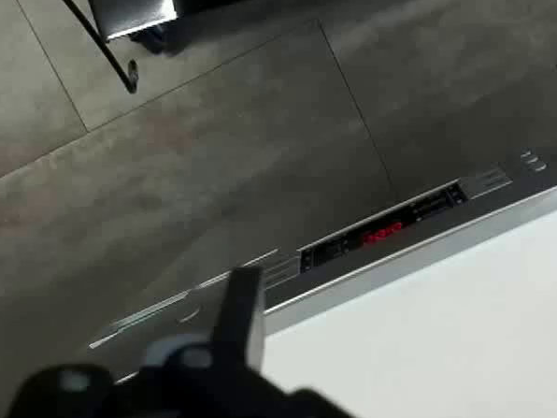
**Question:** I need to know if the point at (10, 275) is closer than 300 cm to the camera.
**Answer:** yes

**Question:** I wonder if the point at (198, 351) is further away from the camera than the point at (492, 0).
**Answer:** no

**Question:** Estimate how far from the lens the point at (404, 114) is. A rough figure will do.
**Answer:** about 118 cm

